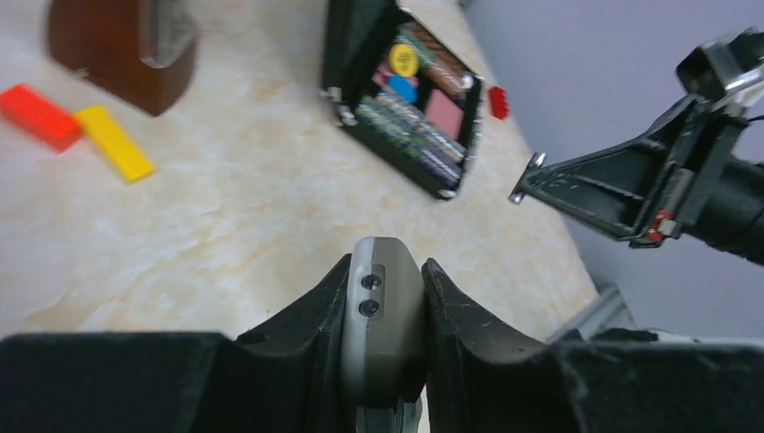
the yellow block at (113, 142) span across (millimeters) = 25
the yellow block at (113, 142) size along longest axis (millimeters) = 76
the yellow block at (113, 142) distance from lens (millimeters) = 346
